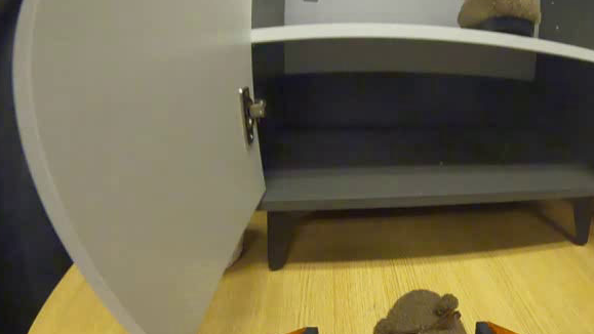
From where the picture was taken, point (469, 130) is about 580 mm away.
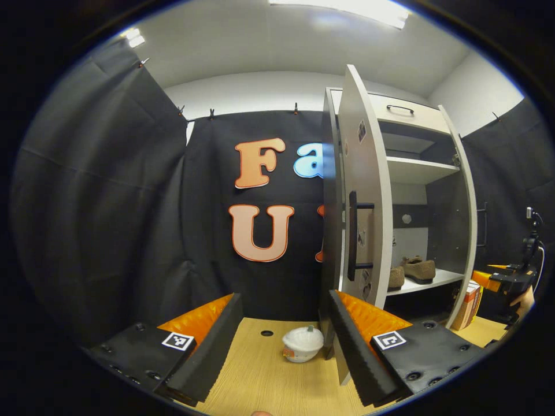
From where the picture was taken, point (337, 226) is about 488 mm away.
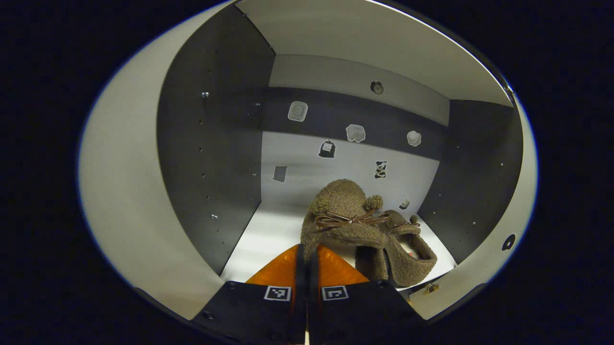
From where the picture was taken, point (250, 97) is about 225 mm away.
